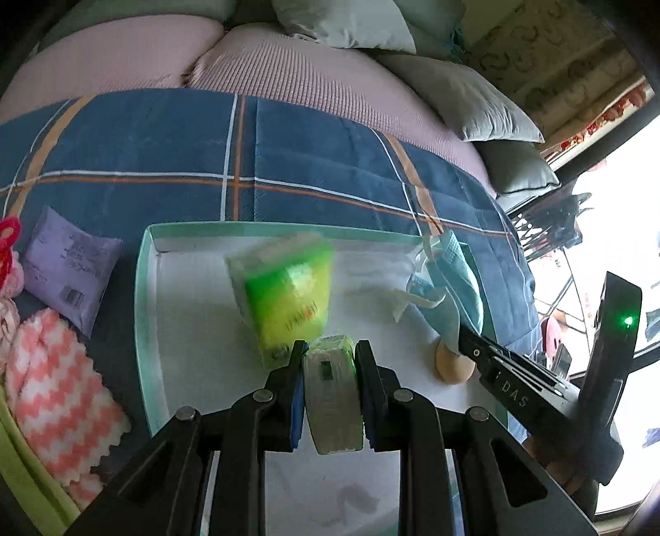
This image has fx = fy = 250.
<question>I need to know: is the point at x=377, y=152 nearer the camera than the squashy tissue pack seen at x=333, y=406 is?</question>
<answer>no</answer>
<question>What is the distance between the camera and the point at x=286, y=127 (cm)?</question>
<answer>22.4 centimetres</answer>
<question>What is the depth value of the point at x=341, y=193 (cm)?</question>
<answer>22.2 centimetres</answer>
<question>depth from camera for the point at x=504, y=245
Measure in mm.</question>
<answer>346 millimetres</answer>
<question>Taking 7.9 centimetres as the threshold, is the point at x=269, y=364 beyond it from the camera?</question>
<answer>yes</answer>
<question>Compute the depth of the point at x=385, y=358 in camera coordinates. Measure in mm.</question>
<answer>182 millimetres</answer>
